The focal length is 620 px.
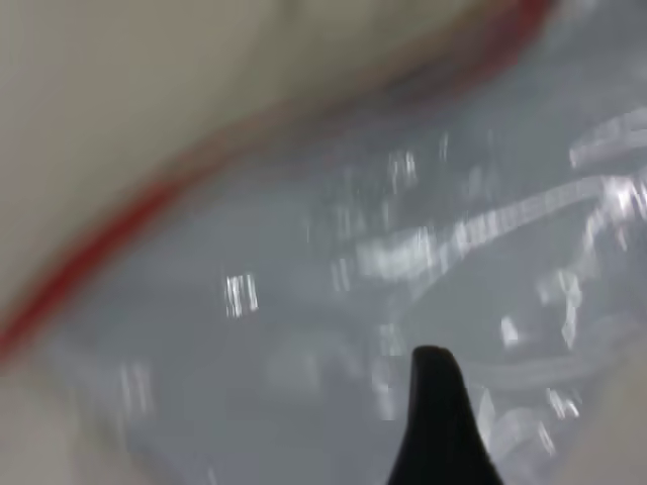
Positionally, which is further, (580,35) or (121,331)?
(580,35)

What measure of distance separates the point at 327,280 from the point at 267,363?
0.05 metres

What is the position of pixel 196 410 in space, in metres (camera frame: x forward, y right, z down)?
(0.285, -0.061, 0.074)

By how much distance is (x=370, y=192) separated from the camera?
31.6cm

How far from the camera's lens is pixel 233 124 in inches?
12.05

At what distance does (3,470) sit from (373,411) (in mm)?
165

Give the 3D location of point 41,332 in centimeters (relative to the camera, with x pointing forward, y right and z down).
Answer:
(27.6, -12.7, 3.7)

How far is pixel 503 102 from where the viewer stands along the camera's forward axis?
344 millimetres

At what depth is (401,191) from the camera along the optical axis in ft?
1.05

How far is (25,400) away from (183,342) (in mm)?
70

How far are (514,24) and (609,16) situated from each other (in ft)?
0.21

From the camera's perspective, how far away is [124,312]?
284 millimetres

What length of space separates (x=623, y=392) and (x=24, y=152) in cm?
32.2

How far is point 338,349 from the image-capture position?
30.2cm

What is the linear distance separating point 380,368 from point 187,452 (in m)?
0.10

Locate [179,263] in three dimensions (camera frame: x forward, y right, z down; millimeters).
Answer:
(291, -71, 6)

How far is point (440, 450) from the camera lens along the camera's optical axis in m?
0.09

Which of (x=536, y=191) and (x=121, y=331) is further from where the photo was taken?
(x=536, y=191)

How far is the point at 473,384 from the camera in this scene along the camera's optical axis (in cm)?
31.5

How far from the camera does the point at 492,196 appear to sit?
331 millimetres
